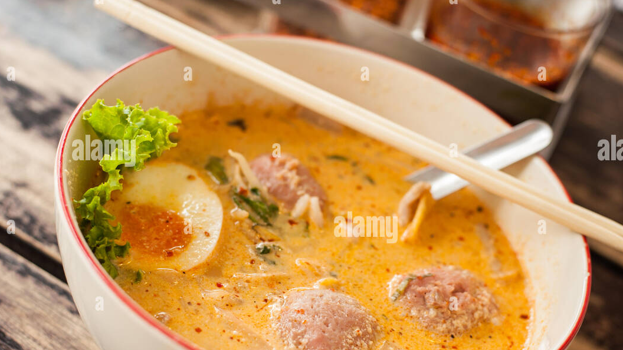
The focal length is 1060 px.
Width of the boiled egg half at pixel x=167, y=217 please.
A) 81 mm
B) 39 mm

B

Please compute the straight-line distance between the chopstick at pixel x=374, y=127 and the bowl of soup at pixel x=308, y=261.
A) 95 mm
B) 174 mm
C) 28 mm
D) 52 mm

D

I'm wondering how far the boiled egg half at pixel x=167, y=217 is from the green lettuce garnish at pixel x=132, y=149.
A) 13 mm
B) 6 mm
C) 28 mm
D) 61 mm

C

